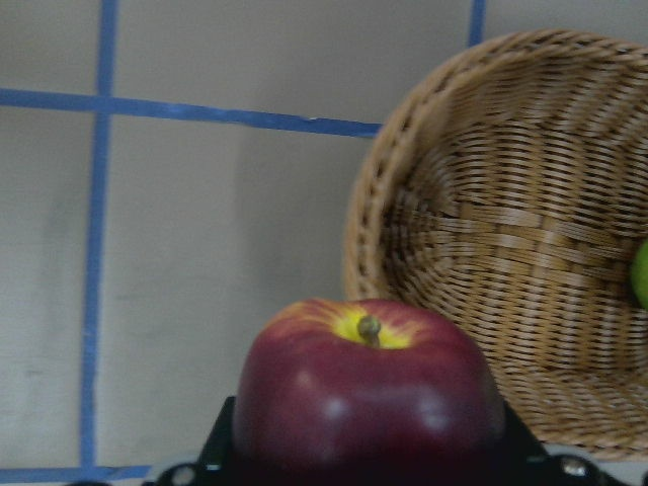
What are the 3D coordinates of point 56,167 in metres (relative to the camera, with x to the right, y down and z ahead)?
(-0.164, -0.046, 0.285)

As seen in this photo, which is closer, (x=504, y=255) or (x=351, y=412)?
(x=351, y=412)

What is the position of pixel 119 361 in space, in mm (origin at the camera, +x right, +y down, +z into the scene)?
(-133, 77, 304)

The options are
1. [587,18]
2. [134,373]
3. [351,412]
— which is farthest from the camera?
[587,18]

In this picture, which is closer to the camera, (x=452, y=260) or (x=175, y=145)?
(x=175, y=145)

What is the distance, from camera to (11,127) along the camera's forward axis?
0.914 feet

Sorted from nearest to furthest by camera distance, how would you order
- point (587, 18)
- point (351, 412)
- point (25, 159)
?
point (351, 412) < point (25, 159) < point (587, 18)

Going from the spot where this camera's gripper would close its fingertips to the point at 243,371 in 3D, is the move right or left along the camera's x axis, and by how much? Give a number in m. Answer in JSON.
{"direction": "left", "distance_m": 0.039}

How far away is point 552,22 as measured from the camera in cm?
32.5

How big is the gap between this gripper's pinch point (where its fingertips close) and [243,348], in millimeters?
170

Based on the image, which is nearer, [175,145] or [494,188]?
[175,145]

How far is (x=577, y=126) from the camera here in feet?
1.055

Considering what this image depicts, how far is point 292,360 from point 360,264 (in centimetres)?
11.7

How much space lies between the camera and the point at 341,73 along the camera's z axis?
1.003 ft

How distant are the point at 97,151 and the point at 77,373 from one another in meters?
0.141

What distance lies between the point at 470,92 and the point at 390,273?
12.3 centimetres

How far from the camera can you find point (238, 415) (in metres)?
0.134

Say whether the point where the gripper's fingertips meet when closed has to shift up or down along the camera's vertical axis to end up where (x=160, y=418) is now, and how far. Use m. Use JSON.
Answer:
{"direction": "down", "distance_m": 0.059}

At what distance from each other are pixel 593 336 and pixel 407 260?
15.4 centimetres

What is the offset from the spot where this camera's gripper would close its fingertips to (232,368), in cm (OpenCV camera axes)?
(-7.5, 2.6, 15.6)

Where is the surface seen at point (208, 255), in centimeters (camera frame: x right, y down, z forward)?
(-7.6, 0.8, 30.5)

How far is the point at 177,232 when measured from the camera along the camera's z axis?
0.301 meters

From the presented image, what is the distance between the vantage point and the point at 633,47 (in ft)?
0.886

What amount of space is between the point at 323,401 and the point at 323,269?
193mm

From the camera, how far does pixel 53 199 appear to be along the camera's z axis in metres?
0.287

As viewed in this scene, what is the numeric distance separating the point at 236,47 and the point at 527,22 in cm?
19.8

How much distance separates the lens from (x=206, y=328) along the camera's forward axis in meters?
0.310
